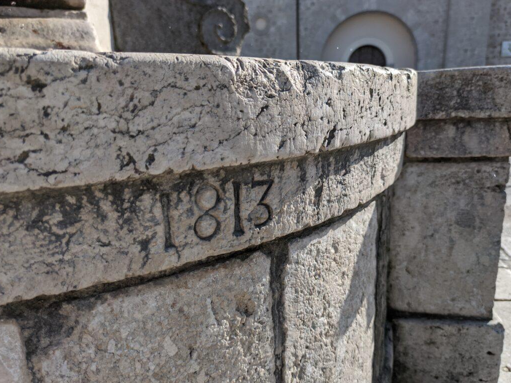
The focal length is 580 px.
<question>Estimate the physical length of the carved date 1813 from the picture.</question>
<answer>0.2 metres</answer>
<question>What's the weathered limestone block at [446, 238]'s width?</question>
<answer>0.3 metres</answer>
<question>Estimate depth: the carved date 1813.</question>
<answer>1.0 metres</answer>
